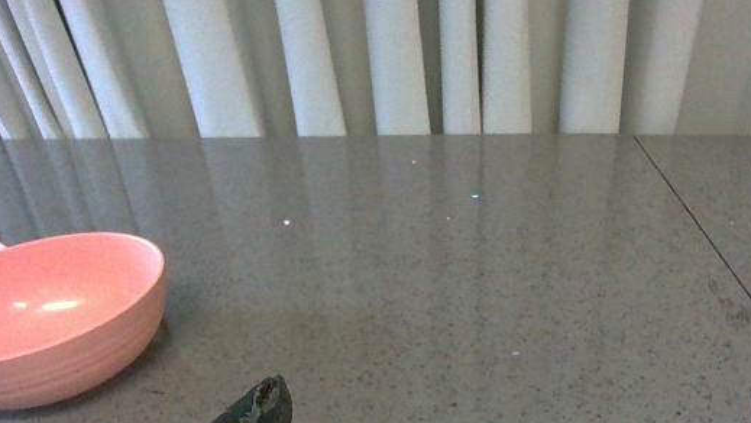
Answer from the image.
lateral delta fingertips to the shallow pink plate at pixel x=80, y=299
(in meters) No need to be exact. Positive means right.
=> -0.27
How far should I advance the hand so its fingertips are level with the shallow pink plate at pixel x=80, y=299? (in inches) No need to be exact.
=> 10
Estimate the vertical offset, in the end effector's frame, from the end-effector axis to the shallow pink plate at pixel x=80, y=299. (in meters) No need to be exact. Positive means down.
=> 0.15
